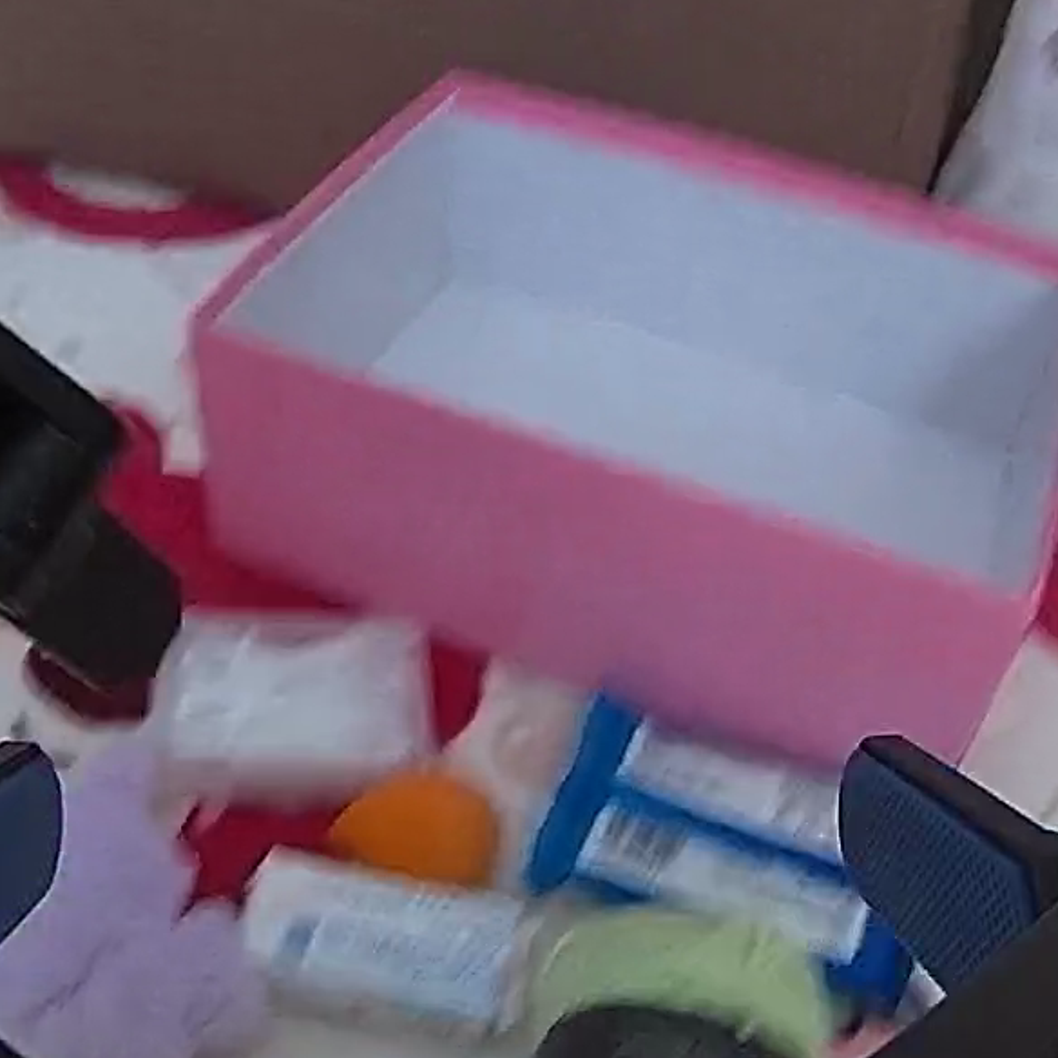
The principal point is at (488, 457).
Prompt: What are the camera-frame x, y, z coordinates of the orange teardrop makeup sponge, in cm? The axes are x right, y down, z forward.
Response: (-0.7, 11.3, 40.3)

